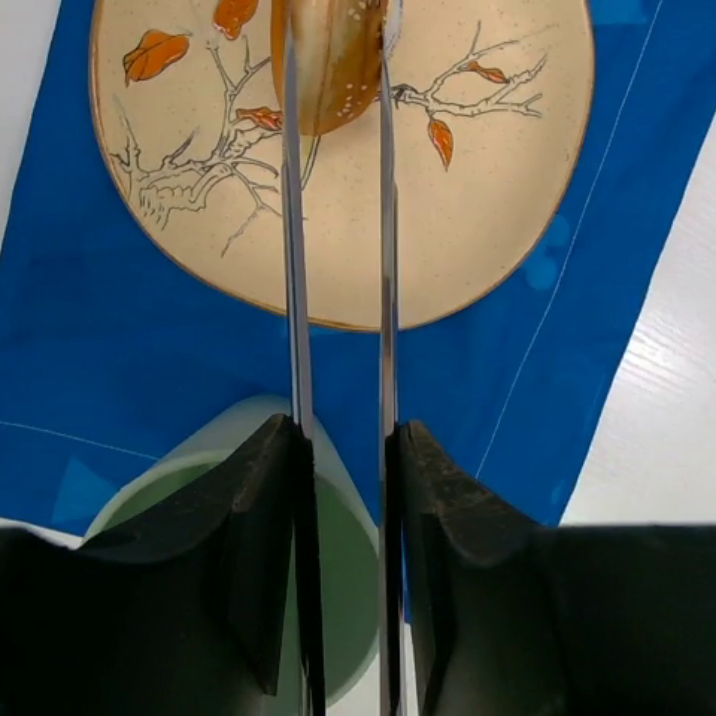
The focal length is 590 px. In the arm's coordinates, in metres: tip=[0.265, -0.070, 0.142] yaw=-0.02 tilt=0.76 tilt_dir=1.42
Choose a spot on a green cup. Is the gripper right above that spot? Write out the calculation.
Green cup: at (345, 585)
Going straight down, the gripper lands at: (327, 363)
Gap right in the image: about -0.001 m
Gap up in the image: about -0.048 m
Image right, in the arm's axes = (cos(yaw), sin(yaw)) = (cos(-0.02), sin(-0.02)) = (1.000, -0.020)
Image up, in the arm's axes = (-sin(yaw), cos(yaw)) = (0.020, 1.000)
Move = gap right * image right + gap up * image up = -0.001 * (1.000, -0.020) + (-0.048) * (0.020, 1.000) = (-0.002, -0.048) m
Goal = tip + move = (0.265, -0.070) + (-0.002, -0.048) = (0.263, -0.118) m
Distance to move = sqrt((-0.002)^2 + (-0.048)^2) = 0.048 m
Lined up (within 0.02 m)? 0.048 >= 0.02, so no
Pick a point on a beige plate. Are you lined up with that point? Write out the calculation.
Beige plate: at (490, 194)
Going straight down, the gripper lands at: (327, 363)
Gap right in the image: about 0.071 m
Gap up in the image: about 0.076 m
Image right, in the arm's axes = (cos(yaw), sin(yaw)) = (cos(-0.02), sin(-0.02)) = (1.000, -0.020)
Image up, in the arm's axes = (-sin(yaw), cos(yaw)) = (0.020, 1.000)
Move = gap right * image right + gap up * image up = 0.071 * (1.000, -0.020) + 0.076 * (0.020, 1.000) = (0.073, 0.075) m
Goal = tip + move = (0.265, -0.070) + (0.073, 0.075) = (0.338, 0.005) m
Distance to move = sqrt(0.073^2 + 0.075^2) = 0.105 m
Lined up (within 0.02 m)? 0.105 >= 0.02, so no
